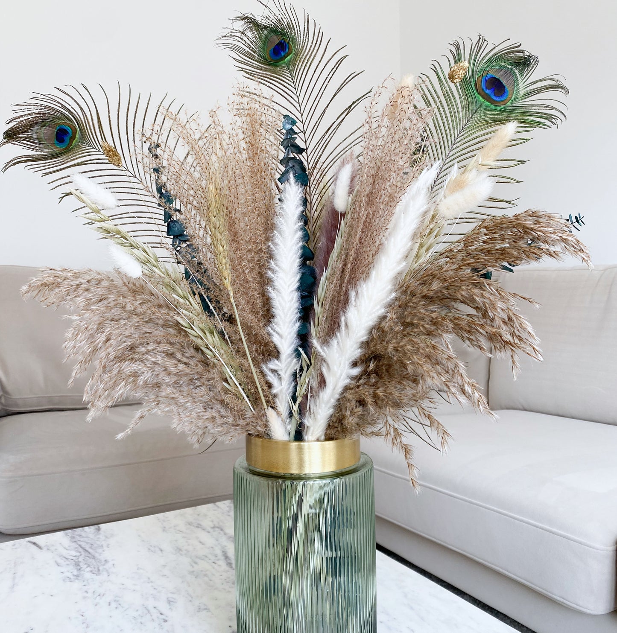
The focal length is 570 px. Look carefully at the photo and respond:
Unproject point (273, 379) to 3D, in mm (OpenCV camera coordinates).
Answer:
(-34, 61, 545)

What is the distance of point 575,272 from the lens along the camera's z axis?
182 centimetres

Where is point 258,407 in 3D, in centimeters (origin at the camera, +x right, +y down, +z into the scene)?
(-5, 9, 57)

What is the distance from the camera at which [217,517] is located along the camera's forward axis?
3.37ft

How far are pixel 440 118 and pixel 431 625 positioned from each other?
0.59m

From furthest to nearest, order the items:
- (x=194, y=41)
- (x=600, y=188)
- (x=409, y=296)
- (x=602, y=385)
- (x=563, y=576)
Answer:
(x=194, y=41)
(x=600, y=188)
(x=602, y=385)
(x=563, y=576)
(x=409, y=296)

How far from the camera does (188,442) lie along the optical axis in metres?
1.66

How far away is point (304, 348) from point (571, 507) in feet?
2.35

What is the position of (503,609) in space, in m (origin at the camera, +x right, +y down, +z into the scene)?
(0.42, 0.63, 1.21)

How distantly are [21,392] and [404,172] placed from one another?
174cm

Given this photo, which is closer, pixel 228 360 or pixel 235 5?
pixel 228 360

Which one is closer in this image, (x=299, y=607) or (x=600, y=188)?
(x=299, y=607)

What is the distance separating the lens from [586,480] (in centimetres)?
110

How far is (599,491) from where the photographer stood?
105 centimetres

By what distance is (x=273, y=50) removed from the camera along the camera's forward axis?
64 cm

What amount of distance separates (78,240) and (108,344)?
218 cm

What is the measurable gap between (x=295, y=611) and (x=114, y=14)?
2707 millimetres

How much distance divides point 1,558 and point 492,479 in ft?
2.98

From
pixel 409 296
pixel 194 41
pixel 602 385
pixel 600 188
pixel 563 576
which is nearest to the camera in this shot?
pixel 409 296

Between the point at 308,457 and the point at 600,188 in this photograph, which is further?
the point at 600,188

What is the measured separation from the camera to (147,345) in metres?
0.55

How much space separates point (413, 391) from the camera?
53 centimetres

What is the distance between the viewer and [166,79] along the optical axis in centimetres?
267
